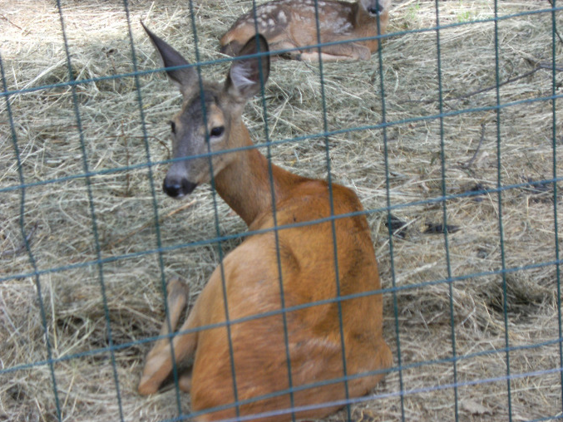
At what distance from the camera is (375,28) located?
879cm

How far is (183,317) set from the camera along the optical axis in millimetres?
4166

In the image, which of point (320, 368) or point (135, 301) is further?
point (135, 301)

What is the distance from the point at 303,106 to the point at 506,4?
10.8 ft

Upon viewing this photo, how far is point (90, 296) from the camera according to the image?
159 inches

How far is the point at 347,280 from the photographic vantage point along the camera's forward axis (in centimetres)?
346

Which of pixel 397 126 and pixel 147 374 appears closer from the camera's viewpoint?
pixel 147 374

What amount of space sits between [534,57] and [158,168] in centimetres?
365

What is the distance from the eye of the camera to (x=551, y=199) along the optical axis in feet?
16.9

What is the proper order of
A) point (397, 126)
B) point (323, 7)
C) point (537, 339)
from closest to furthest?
point (537, 339) < point (397, 126) < point (323, 7)

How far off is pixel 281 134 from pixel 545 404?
314 cm

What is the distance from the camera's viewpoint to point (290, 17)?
834 centimetres

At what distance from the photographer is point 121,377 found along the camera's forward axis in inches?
144

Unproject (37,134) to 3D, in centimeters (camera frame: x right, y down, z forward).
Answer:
(-185, -58, 589)

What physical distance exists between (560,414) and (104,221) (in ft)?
9.55

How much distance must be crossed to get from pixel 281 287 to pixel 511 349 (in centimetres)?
101

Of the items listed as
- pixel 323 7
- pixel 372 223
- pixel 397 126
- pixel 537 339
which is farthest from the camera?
pixel 323 7

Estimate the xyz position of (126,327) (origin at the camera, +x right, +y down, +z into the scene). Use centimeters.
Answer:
(-78, 59, 395)

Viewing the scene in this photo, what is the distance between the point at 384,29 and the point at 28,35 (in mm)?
3776

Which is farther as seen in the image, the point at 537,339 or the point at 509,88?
the point at 509,88

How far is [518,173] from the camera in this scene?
17.9ft

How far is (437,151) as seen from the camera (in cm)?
582

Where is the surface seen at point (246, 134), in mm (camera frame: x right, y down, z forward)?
(-203, -446, 4515)
